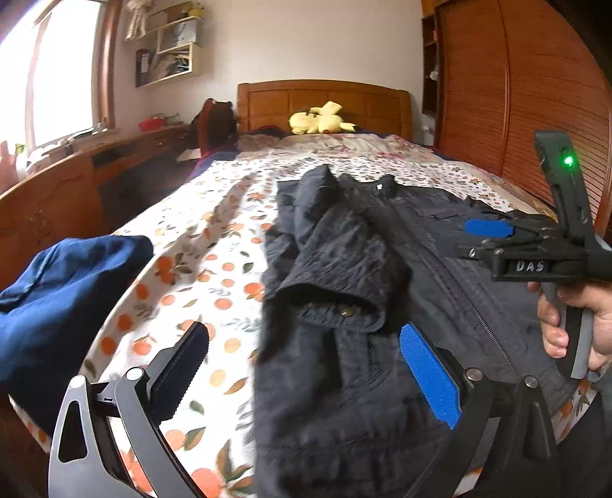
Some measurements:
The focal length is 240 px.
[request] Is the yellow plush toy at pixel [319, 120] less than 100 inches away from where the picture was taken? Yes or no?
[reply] yes
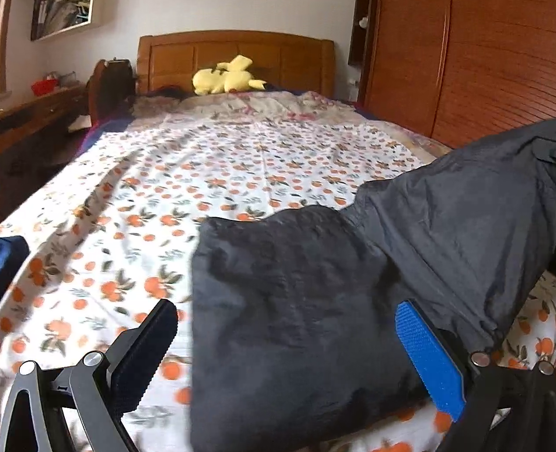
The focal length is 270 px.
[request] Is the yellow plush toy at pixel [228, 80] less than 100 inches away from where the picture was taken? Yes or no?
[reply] yes
